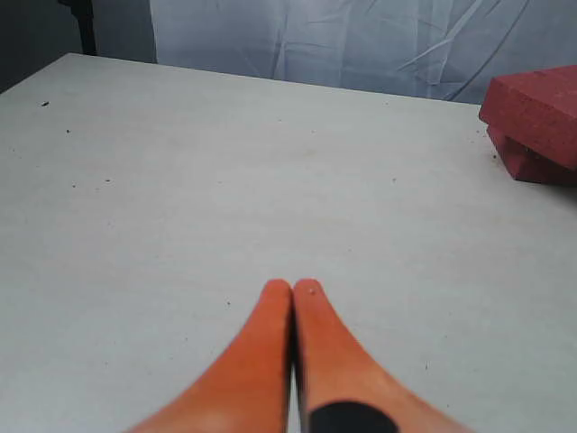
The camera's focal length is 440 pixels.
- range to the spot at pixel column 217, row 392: 68 mm
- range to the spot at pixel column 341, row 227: 399 mm
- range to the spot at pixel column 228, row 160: 475 mm
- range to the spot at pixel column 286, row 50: 692 mm
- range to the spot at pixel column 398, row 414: 61 mm
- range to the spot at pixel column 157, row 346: 289 mm
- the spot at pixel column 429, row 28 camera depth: 641 mm
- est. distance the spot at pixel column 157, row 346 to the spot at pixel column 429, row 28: 566 mm
